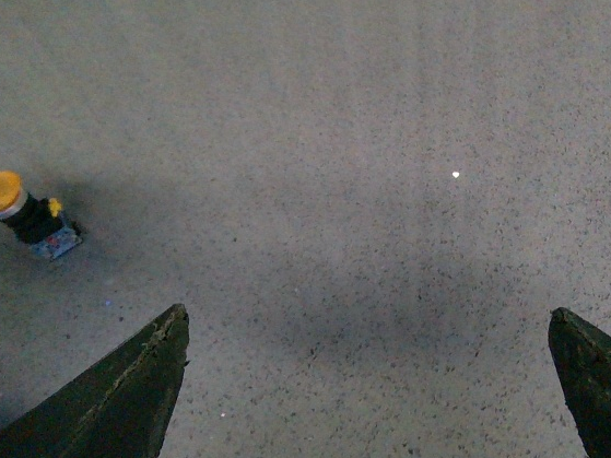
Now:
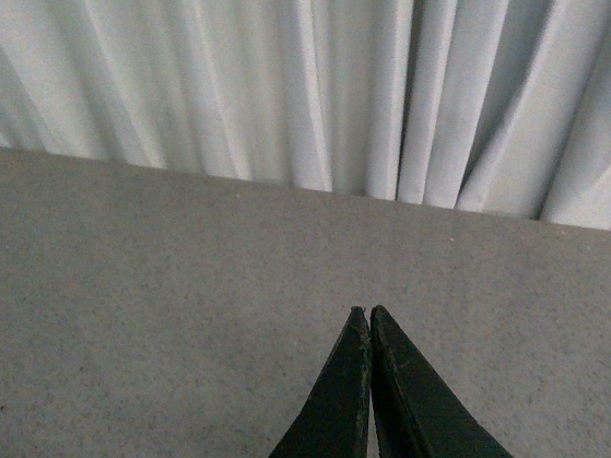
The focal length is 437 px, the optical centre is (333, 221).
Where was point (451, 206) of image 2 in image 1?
out of view
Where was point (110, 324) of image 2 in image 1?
[162, 82]
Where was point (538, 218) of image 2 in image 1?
out of view
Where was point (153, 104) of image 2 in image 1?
out of view
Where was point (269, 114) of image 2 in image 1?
out of view
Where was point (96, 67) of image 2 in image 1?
out of view
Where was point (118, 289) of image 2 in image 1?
[162, 56]
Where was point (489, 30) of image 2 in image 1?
out of view
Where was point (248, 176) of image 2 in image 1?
out of view
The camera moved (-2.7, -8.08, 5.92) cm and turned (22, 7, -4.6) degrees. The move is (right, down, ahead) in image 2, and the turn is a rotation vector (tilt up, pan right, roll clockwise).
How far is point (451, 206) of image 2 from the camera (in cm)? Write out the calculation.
Same point in image 1: out of view, so can't triangulate
Depth: about 54.4 cm
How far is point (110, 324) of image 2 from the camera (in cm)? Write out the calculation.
Same point in image 1: (162, 82)
Lens distortion: small
Without the rotation = (162, 82) rotated by (-22, -7, 4.6) degrees = (113, 236)
Shift in y = 236 - 324 = -88 px
Pixels from centre = 236 - 221 = 15 px
Depth = (focal length * move down - pixels from centre * move ahead) / shift = (437 * (-8.08) - 15 * 5.92) / (-88) = (-3530.96 - 88.8) / (-88) = -3619.76 / (-88) = 41.1 cm
